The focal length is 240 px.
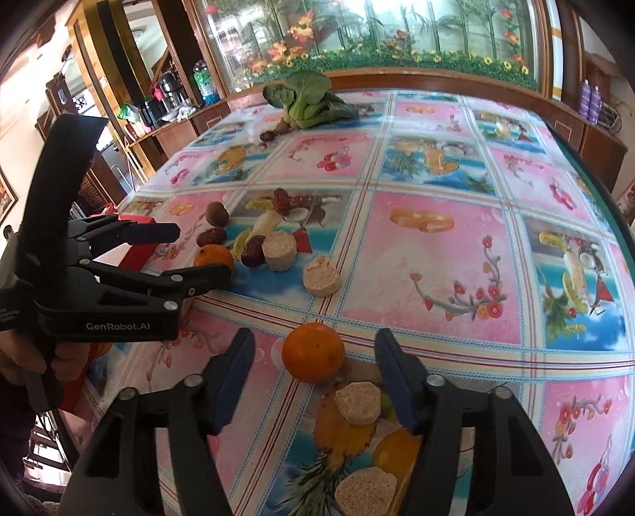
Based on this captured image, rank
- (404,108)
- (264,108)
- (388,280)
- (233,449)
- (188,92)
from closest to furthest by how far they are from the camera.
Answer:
(233,449)
(388,280)
(404,108)
(264,108)
(188,92)

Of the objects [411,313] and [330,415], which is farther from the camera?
[411,313]

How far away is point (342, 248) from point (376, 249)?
2.5 centimetres

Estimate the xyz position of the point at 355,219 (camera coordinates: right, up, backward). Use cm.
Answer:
(3.3, 3.9, -19.2)

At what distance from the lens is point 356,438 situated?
0.099m

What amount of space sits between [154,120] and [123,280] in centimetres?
172.1

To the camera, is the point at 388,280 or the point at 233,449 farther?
the point at 388,280

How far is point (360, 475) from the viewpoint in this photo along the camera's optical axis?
77 mm

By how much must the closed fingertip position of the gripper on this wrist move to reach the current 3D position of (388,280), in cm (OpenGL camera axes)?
(4.6, 2.9, -2.3)

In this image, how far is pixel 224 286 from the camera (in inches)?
7.06

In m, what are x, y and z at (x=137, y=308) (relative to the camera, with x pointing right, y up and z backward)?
(-0.079, -0.018, -0.087)

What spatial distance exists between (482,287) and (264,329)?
145mm

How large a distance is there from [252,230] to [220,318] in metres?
0.088

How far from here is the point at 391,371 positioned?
0.088 meters

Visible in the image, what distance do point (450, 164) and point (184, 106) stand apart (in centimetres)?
156.4

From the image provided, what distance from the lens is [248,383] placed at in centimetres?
12.9

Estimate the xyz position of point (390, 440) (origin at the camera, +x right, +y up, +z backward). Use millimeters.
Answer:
(37, -85, -94)

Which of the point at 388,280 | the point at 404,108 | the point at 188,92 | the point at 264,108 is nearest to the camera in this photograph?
the point at 388,280

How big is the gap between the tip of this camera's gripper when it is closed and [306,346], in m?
0.019

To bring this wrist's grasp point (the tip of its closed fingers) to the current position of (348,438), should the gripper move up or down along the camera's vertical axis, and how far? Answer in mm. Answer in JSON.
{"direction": "down", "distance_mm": 48}

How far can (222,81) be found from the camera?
1020mm

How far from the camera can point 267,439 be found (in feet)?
0.349

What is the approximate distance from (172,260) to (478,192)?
0.305m

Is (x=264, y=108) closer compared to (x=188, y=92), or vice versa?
(x=264, y=108)

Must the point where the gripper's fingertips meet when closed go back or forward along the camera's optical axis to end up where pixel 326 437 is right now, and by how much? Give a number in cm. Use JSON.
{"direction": "back", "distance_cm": 2.7}

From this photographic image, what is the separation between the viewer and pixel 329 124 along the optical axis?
0.342 m

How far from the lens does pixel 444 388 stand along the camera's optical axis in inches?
2.64
